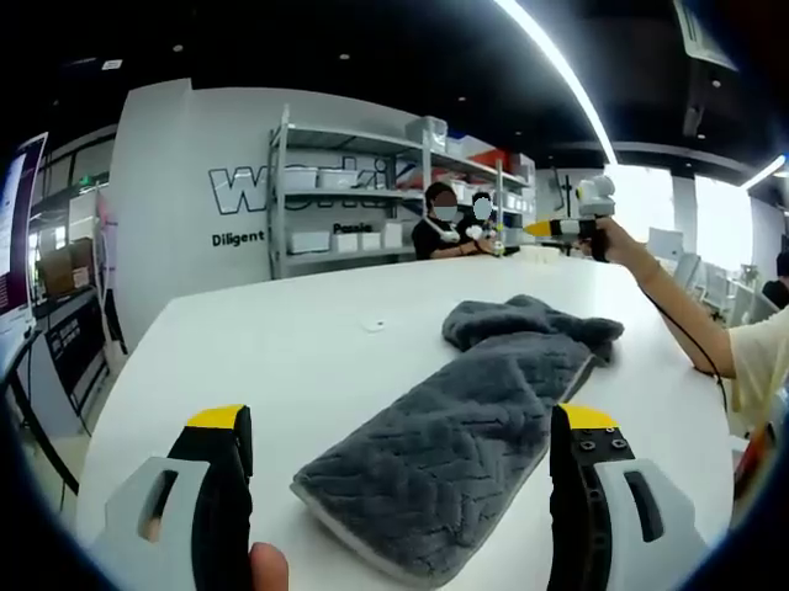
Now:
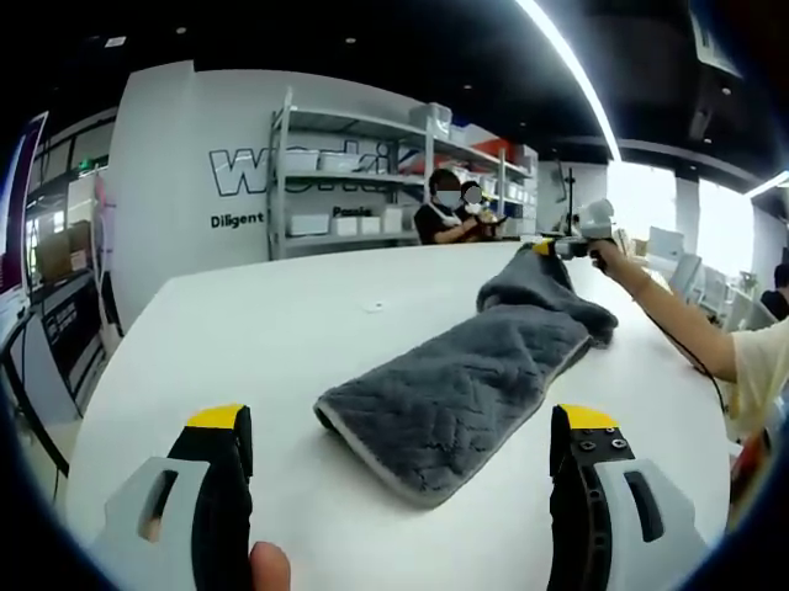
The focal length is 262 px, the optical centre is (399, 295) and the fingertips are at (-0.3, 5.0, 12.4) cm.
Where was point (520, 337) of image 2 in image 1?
[521, 374]
